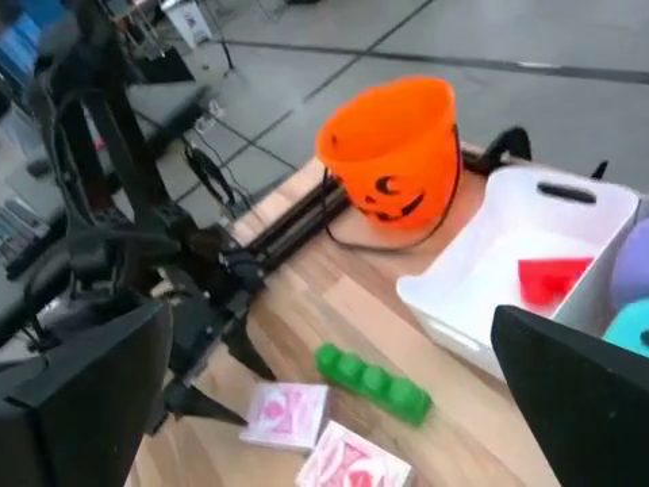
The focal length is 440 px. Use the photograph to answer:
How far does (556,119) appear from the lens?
1947 mm

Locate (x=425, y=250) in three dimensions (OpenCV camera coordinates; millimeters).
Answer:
(126, 9, 565)

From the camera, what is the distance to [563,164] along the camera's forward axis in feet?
5.776

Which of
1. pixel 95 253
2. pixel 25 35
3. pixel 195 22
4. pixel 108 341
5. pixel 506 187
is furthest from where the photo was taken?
pixel 195 22

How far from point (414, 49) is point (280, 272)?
8.987 ft

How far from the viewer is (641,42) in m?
2.058

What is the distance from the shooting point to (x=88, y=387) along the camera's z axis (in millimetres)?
68

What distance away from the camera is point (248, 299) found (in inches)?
20.53

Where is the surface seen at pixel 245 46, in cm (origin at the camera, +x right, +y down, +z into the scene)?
(-85.5, -211.2, 466.5)

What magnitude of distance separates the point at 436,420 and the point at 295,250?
0.330m

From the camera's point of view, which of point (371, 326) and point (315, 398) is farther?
point (371, 326)

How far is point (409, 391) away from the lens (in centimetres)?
40.9

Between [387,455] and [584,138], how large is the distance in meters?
1.815

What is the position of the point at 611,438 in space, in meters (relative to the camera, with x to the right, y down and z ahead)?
(0.047, 0.032, 0.075)

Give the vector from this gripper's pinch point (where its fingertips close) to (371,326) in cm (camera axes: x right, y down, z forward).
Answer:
(5.1, 7.8, 41.0)

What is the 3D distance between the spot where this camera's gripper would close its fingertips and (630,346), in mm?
293

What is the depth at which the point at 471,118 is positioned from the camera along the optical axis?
2203mm

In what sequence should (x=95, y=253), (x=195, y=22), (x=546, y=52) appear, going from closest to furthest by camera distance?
(x=95, y=253)
(x=546, y=52)
(x=195, y=22)

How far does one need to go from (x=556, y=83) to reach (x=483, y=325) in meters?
2.068

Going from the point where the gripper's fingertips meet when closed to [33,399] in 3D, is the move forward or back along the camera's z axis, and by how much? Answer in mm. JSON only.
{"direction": "back", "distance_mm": 53}

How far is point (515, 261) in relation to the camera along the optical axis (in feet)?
1.612

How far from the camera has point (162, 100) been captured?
1.025 meters

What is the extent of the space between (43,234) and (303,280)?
64.7cm

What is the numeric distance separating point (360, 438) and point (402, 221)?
0.278 meters

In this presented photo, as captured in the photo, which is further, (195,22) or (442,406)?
(195,22)

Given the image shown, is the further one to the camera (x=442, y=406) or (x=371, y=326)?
(x=371, y=326)

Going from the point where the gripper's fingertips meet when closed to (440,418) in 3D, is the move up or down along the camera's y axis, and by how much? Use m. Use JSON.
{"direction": "down", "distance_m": 0.144}
